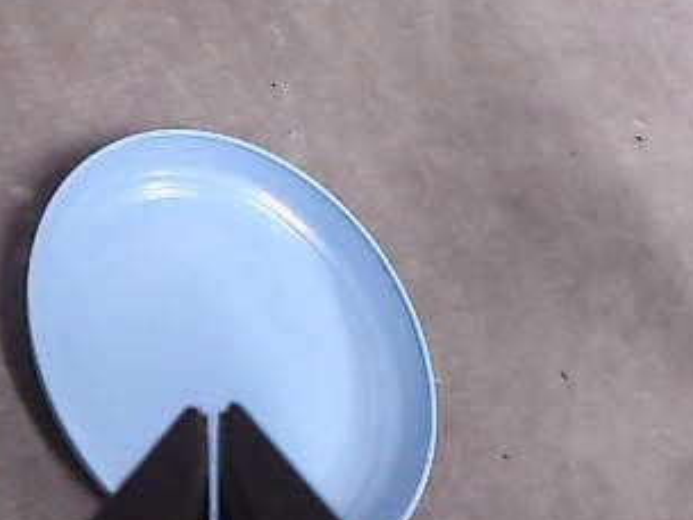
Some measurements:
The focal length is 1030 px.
Does pixel (680, 384) appear deeper in the image than pixel (153, 175)? Yes or no?
Yes
what is the distance from camera to pixel (557, 368) minus the distance to pixel (257, 266)
Measure in cm. Number only.
11.5
camera to pixel (630, 287) distance pls
Measure in cm. Number only.
67.1
